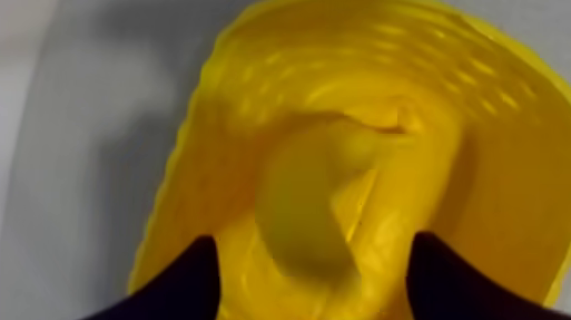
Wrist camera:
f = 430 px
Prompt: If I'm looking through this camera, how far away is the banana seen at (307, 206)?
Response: approx. 276 millimeters

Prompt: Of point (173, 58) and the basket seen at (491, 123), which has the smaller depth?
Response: the basket seen at (491, 123)

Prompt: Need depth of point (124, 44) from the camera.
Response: approx. 314 millimeters

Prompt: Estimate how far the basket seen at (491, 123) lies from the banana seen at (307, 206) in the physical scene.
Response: approx. 127 millimeters

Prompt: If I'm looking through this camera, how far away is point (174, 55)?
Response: approx. 308 millimeters

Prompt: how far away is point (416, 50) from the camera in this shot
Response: approx. 226 millimeters

